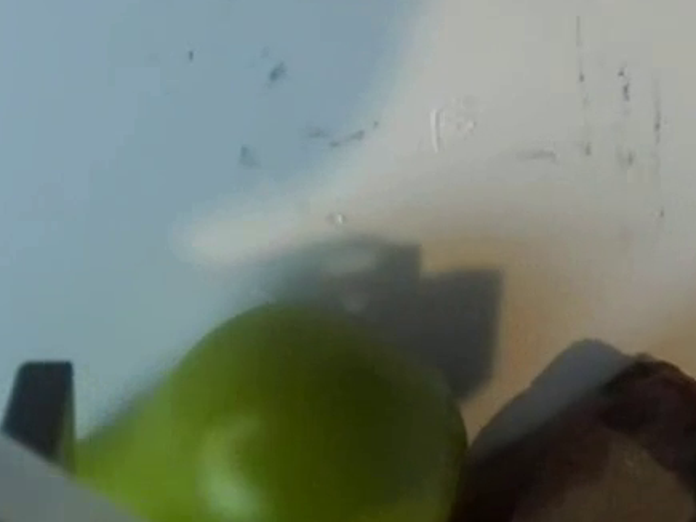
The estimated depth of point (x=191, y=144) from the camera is 26 cm.
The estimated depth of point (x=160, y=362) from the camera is 28 cm.
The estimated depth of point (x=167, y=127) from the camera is 26 cm.
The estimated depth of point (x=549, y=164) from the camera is 28 cm.
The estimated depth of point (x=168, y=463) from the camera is 24 cm.
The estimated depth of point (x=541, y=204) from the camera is 29 cm.
